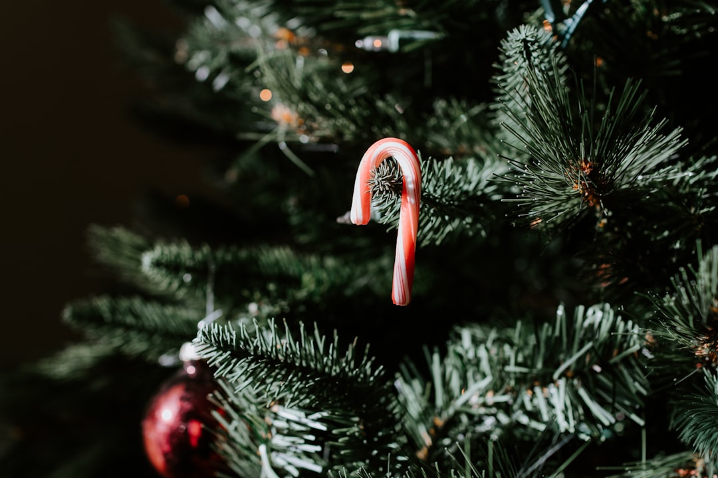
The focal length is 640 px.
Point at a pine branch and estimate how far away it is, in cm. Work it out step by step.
Pixel: (528, 382)
Edges: (403, 405), (640, 360)
Span in the image = √((640 - 403)² + (405 - 360)²) = 241 px
Physical span ≈ 10.3 cm
Distance = focal length · physical span / span in the image = 640 · 10.3 / 241 = 27.4 cm
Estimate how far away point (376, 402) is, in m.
0.256
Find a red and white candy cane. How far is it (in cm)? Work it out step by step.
Pixel: (405, 210)
Edges: (385, 137), (406, 304)
Span in the image = √((406 - 385)² + (304 - 137)²) = 168 px
Physical span ≈ 6.1 cm
Distance = focal length · physical span / span in the image = 640 · 6.1 / 168 = 23.2 cm
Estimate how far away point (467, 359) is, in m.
0.289
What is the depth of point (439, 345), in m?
0.354
